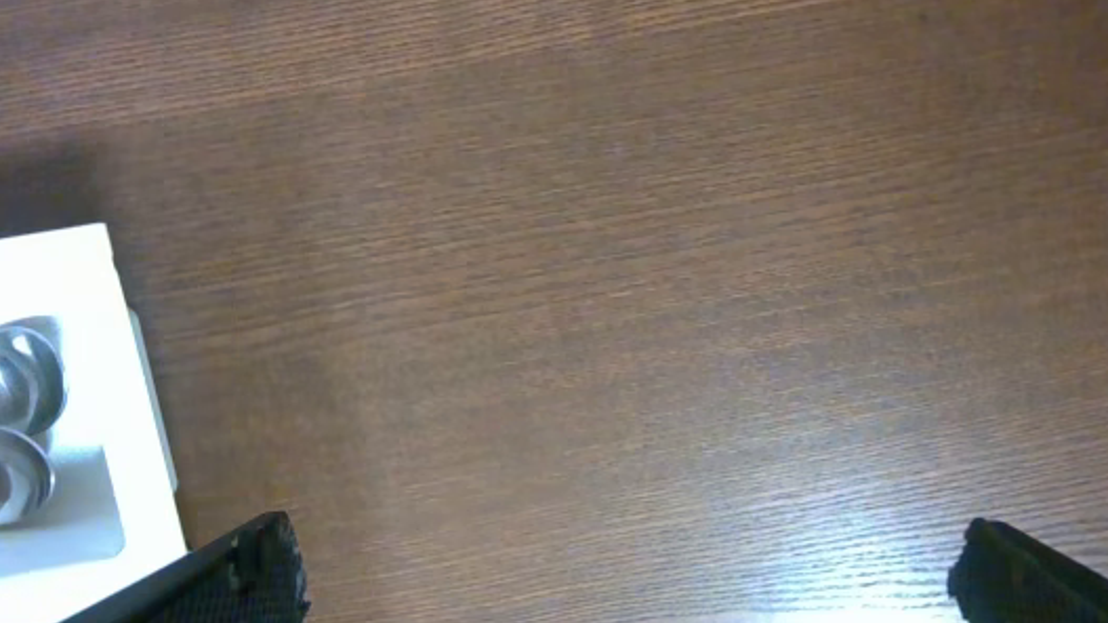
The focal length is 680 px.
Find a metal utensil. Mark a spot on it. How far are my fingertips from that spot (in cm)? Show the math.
Where the fingertips would meet: pixel (627, 551), depth ≈ 9.5 cm
Metal utensil: pixel (7, 464), depth ≈ 24.8 cm
Ahead = object depth - fingertip depth = 24.8 - 9.5 = 15.3 cm
Right of the fingertips ≈ -22.8 cm
Down from the fingertips ≈ 2.5 cm
Distance = sqrt(ahead^2 + right^2 + down^2) = sqrt(15.3^2 + (-22.8)^2 + 2.5^2) = 27.6 cm
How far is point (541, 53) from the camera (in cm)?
28.7
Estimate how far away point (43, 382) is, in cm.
25.5
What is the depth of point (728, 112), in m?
0.292
